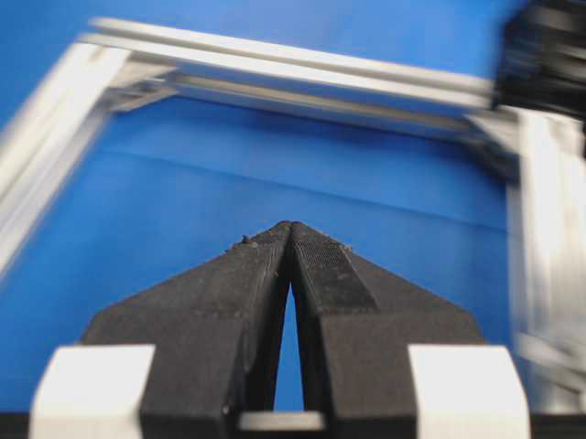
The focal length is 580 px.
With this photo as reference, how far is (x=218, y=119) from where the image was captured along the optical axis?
34.5 cm

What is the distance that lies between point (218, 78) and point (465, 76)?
14.5 centimetres

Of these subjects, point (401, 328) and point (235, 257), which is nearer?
point (401, 328)

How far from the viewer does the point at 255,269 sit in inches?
4.03

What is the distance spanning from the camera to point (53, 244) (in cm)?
27.7

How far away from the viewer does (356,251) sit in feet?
0.939

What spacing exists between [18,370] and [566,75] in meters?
0.231

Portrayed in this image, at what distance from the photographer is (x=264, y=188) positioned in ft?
1.016

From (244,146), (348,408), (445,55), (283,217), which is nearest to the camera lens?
(348,408)

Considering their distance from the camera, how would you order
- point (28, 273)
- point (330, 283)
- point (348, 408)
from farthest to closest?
1. point (28, 273)
2. point (330, 283)
3. point (348, 408)

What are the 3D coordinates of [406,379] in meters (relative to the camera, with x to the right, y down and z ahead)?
(0.014, 0.018, 0.065)

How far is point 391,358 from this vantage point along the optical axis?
0.223 feet

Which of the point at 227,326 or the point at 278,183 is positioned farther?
the point at 278,183

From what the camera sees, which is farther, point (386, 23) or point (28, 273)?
point (386, 23)

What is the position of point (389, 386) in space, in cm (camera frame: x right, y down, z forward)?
(1.2, 1.9, 6.4)

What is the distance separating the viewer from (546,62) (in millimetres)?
187

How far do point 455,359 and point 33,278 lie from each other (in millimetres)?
238

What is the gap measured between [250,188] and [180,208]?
0.125 feet

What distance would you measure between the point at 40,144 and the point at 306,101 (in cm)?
14.8

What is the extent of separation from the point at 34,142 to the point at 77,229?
0.157ft

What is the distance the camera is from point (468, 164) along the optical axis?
333 millimetres

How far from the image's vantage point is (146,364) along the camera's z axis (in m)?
0.067

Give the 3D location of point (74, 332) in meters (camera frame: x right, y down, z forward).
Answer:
(-0.088, 0.050, 0.248)
